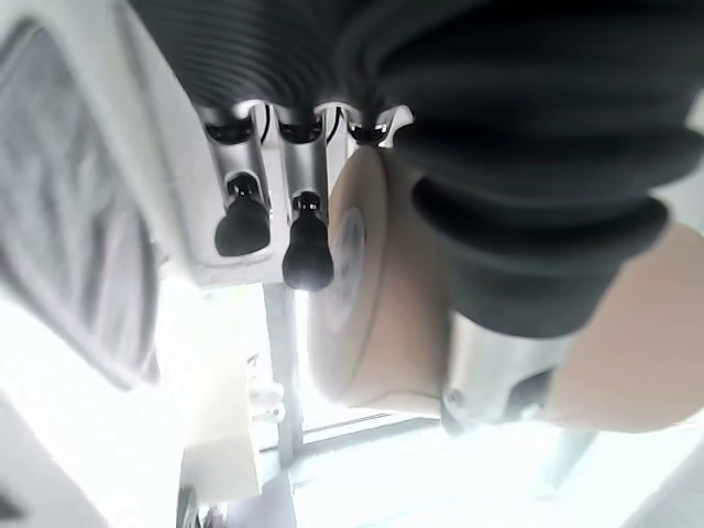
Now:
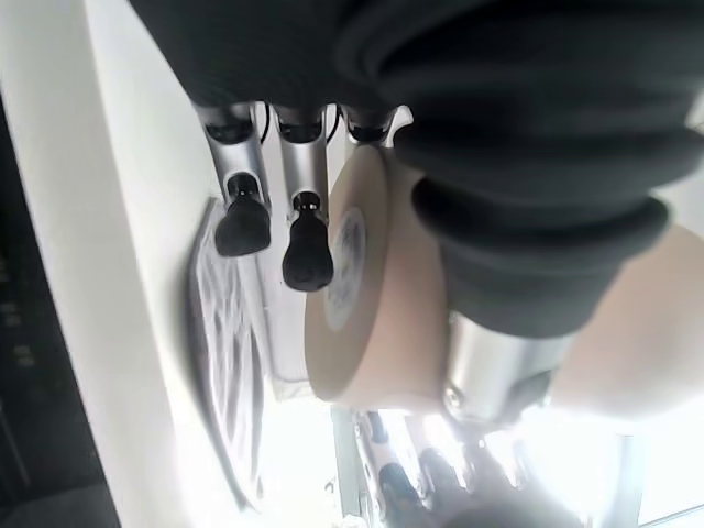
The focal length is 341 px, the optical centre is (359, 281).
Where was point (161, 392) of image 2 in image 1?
out of view
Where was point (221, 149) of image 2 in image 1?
on the gripper
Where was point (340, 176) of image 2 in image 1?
on the gripper
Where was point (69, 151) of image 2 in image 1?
out of view
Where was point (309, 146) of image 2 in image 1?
on the gripper
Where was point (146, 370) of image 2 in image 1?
out of view
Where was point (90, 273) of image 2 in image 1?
out of view
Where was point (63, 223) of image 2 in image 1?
out of view
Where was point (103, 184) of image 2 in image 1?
out of view
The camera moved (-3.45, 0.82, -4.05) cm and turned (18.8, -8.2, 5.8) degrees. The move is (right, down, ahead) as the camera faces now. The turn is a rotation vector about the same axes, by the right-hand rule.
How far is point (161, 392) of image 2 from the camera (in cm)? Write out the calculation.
Match in image 1: out of view, so can't triangulate
Depth by eye ≈ 17.9 cm
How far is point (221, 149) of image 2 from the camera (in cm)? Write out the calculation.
Match in image 1: it moves with the camera, so can't triangulate
Depth by eye ≈ 10.6 cm
